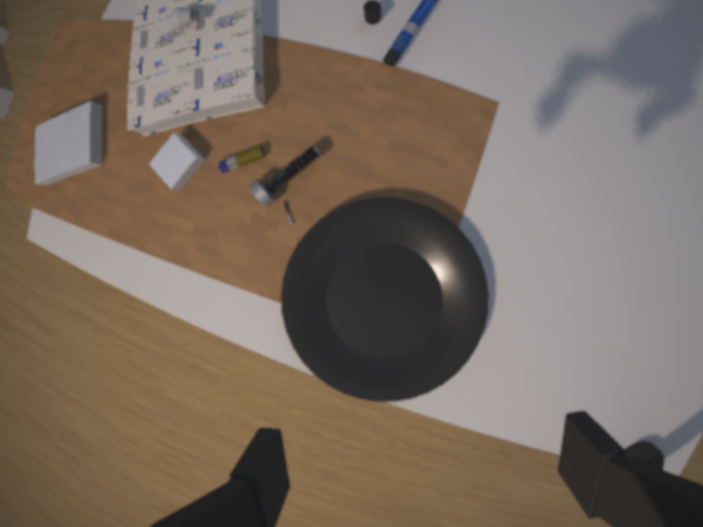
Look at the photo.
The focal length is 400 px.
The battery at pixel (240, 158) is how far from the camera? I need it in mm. Roughly 398 mm
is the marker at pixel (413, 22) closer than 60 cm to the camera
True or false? True
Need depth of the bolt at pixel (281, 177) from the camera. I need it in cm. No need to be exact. Roughly 39 cm
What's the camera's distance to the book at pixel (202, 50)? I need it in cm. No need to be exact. Roughly 37 cm
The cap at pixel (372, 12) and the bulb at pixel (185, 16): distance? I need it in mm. Roughly 202 mm
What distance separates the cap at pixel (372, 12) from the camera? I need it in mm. Roughly 365 mm
